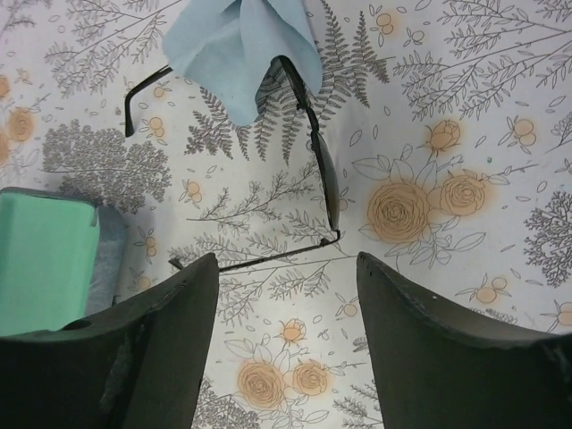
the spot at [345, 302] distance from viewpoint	0.251 metres
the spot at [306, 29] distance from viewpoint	0.211 metres
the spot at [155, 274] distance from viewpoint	0.292 metres
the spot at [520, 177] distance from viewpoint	0.213 metres
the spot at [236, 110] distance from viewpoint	0.254 metres
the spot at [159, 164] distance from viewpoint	0.278 metres
